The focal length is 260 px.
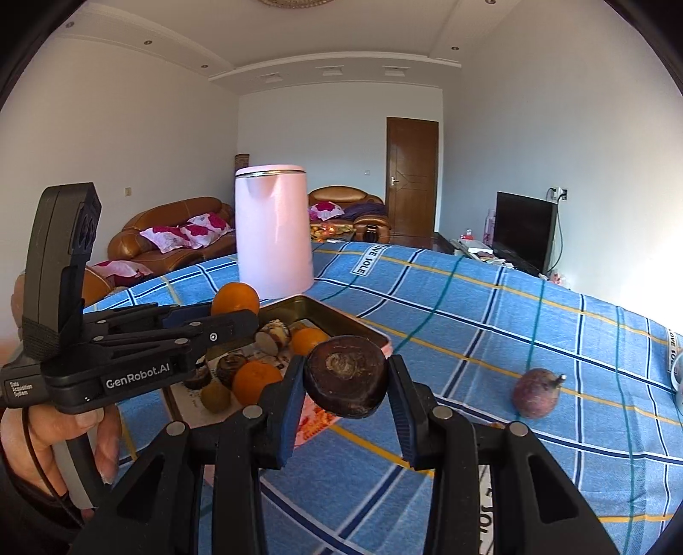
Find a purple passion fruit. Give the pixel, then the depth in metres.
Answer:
(535, 392), 0.172 metres

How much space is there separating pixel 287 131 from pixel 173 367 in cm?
468.5

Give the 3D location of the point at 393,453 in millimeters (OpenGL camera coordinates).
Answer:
(37, -122, -173)

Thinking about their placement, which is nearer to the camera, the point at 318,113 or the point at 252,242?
the point at 252,242

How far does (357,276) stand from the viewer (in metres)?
0.471

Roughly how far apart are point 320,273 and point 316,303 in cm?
20.2

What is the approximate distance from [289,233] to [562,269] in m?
1.657

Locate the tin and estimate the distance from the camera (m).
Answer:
(313, 314), 0.330 m

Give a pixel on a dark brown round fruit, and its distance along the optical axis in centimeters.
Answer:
(347, 386), 10.5 centimeters

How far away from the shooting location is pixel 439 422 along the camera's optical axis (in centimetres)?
6.8

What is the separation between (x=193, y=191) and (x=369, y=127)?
2.906 m

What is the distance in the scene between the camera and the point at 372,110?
355.0cm

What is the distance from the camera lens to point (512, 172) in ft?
5.779

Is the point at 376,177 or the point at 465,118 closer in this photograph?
the point at 465,118

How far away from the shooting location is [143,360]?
0.280 ft

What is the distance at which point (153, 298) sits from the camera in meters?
0.368

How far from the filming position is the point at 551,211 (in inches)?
43.20

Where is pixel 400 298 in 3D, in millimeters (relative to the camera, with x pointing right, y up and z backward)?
(87, -6, -408)

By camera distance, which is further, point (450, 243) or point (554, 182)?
point (450, 243)

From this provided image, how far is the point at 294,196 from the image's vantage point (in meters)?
0.387
